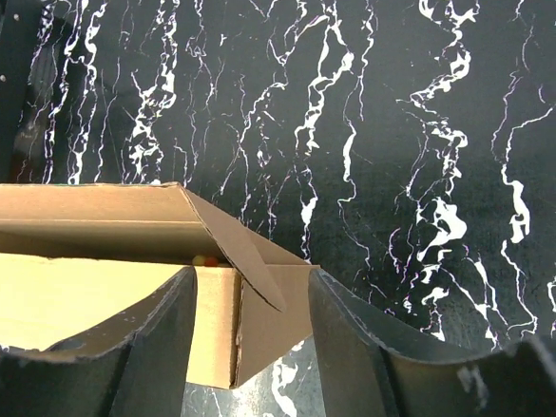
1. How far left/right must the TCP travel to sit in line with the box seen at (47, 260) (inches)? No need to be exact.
5 in to the left
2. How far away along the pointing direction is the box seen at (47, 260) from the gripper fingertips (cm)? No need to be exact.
about 5 cm
